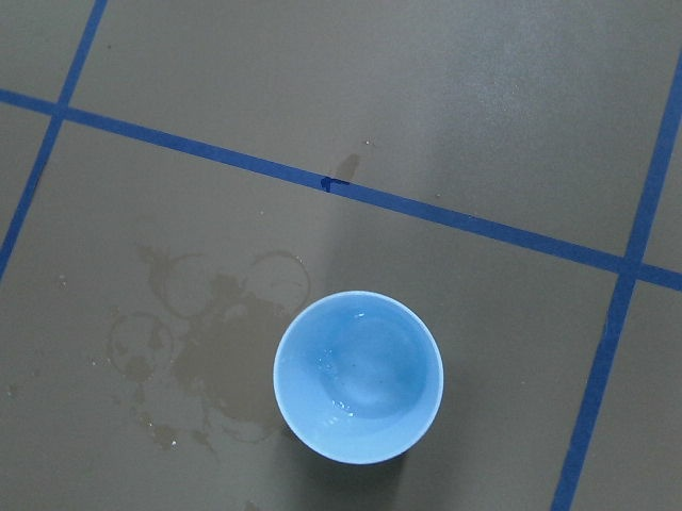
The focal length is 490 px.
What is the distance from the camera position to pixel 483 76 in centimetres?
31.4

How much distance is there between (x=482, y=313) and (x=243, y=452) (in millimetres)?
173

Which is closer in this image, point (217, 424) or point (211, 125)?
point (217, 424)

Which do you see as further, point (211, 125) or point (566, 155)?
point (211, 125)

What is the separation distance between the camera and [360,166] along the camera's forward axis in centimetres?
32.0

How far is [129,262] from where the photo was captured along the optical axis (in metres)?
0.339

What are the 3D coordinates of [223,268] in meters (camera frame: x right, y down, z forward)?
(-0.078, 0.010, 0.327)

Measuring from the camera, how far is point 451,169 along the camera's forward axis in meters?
0.311

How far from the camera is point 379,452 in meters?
0.223

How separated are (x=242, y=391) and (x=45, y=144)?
9.19 inches

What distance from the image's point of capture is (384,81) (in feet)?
1.065

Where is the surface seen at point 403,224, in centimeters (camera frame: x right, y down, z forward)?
(3.9, -1.9, 31.2)

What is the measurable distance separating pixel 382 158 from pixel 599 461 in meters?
0.220

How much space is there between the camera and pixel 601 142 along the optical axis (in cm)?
29.8

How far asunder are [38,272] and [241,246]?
0.151 metres

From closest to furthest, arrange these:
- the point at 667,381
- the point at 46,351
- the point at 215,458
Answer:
the point at 667,381 < the point at 215,458 < the point at 46,351

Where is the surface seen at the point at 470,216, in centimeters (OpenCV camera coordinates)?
(8.0, -2.3, 30.5)

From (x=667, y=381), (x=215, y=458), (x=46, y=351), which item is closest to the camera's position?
(x=667, y=381)

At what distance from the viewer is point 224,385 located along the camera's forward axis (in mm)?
318

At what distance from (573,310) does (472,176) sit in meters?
0.100

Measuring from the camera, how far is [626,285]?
0.286 metres

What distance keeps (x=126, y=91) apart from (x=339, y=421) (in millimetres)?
274

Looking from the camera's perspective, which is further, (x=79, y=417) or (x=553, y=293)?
(x=79, y=417)
